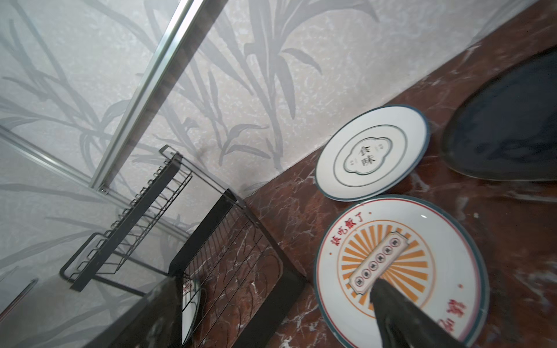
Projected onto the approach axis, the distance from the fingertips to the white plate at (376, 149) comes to 27.6 cm.
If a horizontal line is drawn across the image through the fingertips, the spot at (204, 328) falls below it.
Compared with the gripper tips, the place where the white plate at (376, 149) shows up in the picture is higher.
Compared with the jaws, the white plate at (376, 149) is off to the right.
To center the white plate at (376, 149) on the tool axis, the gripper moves 18.6 cm right and 3.1 cm down.
